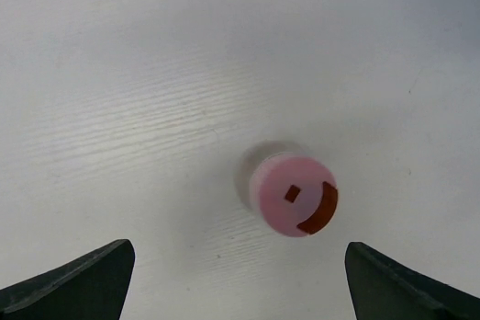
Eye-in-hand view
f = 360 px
how far r the fingers from the pink-lidded jar at x=295, y=197
[inches]

approx 2.4 in

